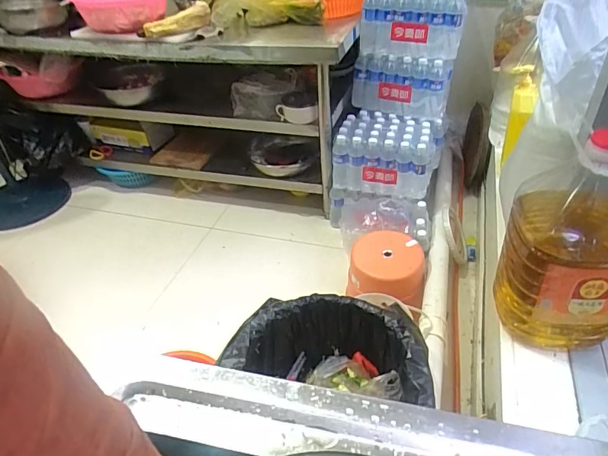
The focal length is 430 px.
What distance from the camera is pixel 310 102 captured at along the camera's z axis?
178.9cm

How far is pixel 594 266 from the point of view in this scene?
0.820 meters

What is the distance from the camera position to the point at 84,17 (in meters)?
1.932

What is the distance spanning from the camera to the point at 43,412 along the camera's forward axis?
20.6 centimetres

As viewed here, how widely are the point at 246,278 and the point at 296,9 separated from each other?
115.6cm

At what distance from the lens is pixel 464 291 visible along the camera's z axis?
175.8cm

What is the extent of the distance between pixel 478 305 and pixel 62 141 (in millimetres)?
2263

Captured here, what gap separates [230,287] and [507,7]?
169.3cm

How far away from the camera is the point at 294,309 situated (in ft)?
3.491

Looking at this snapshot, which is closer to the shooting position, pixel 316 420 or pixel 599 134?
pixel 316 420

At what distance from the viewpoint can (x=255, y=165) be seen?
2.168 meters

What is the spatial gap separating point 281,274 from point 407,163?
2.344 feet

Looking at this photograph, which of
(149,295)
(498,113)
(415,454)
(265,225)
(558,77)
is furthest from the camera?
(265,225)

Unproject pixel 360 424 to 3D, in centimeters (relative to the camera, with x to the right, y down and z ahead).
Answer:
(5.9, 20.4, 44.4)

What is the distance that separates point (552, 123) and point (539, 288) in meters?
0.455

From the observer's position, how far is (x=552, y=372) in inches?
39.56

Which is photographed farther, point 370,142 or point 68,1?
point 68,1

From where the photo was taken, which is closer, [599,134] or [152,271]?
[599,134]

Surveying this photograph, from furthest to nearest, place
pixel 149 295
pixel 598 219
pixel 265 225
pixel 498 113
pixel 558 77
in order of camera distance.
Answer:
pixel 265 225
pixel 149 295
pixel 498 113
pixel 558 77
pixel 598 219

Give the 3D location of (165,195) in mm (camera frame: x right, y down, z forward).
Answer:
(-763, -179, 2460)

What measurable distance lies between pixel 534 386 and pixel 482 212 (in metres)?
1.170

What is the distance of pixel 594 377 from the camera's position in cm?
95.7

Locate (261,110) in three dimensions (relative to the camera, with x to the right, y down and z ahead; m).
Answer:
(-0.189, -0.525, 1.957)
